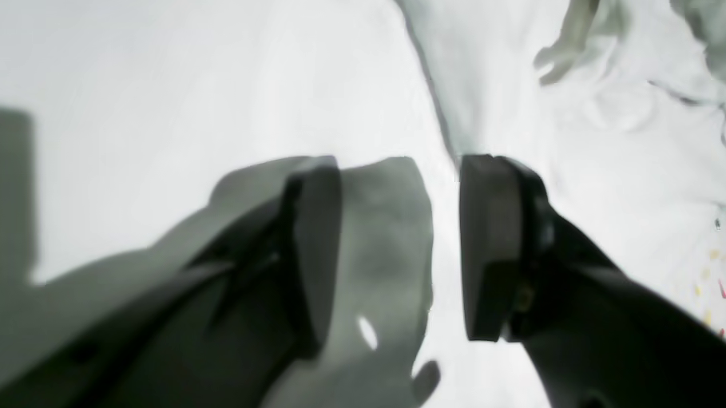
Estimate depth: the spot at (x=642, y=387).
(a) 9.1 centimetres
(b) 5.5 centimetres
(b)
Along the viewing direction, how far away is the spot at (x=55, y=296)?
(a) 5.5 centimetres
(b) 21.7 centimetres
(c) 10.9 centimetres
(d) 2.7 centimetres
(c)
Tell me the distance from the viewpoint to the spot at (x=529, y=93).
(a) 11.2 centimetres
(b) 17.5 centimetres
(b)
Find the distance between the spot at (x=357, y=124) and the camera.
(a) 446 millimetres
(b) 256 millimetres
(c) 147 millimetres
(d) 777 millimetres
(c)
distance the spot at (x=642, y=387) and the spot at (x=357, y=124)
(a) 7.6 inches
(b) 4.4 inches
(b)
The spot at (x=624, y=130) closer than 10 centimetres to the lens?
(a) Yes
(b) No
(b)
